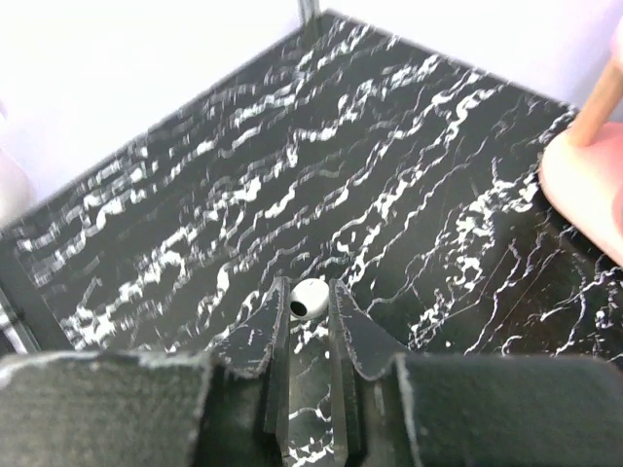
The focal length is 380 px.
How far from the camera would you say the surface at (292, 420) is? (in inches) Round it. 15 in
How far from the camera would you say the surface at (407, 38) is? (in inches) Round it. 27 in
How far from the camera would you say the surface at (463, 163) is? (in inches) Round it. 20 in
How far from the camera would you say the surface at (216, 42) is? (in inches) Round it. 27 in
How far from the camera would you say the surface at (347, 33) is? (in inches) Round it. 28 in
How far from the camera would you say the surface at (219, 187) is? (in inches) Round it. 22 in
